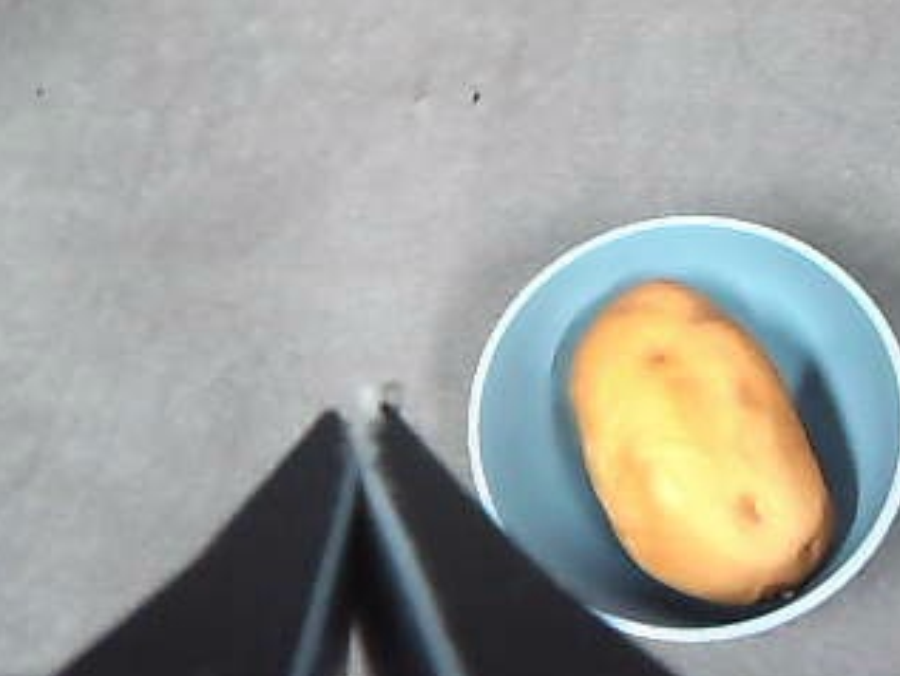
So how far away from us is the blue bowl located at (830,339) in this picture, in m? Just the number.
0.375
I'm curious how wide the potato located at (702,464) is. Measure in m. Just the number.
0.060
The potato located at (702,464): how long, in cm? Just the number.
9.3
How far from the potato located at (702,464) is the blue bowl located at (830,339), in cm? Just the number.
6.2
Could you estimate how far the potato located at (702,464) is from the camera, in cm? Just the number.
34.5
